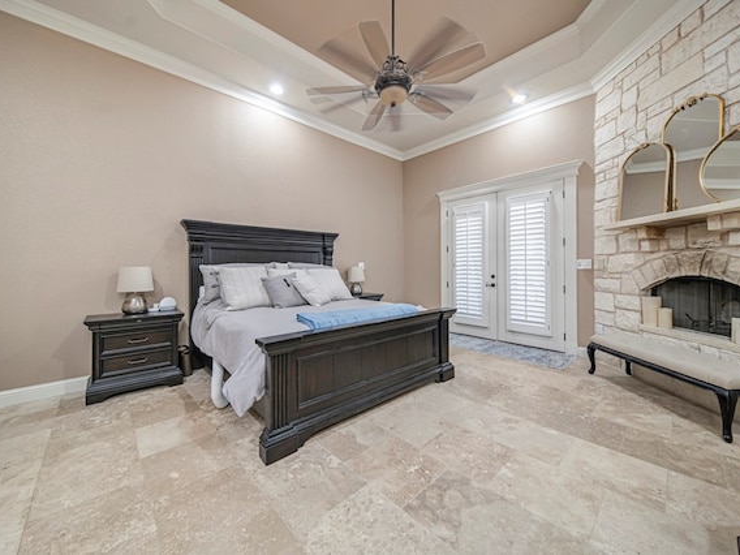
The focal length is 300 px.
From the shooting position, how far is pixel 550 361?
3.65m

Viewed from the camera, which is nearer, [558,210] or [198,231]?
[198,231]

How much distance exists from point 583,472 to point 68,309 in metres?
4.09

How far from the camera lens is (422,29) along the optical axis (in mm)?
2978

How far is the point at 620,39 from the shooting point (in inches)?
119

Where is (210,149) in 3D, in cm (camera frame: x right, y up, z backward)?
(-186, 149, -346)

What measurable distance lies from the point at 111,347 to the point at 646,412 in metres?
4.39

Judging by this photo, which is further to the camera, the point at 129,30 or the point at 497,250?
the point at 497,250

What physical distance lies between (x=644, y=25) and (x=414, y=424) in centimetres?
407

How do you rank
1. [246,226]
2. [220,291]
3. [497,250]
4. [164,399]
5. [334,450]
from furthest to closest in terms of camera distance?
[497,250], [246,226], [220,291], [164,399], [334,450]

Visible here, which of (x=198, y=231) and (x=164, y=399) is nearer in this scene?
(x=164, y=399)

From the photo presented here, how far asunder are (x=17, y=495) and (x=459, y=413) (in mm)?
2605

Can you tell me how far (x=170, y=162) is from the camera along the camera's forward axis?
3183 mm

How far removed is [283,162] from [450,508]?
4.10 m

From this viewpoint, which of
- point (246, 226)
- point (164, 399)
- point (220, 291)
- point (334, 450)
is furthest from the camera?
point (246, 226)

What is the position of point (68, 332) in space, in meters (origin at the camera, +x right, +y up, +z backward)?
(-2.74, -0.50, -2.66)

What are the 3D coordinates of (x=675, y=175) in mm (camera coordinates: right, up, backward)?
(2743, 921, -2812)

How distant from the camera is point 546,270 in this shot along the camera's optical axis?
4.08 m

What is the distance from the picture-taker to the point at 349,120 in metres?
4.54

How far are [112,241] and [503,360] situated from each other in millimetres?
4392

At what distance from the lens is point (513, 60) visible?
3.35m

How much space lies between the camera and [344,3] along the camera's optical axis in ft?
8.72

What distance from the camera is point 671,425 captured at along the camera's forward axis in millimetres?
2195
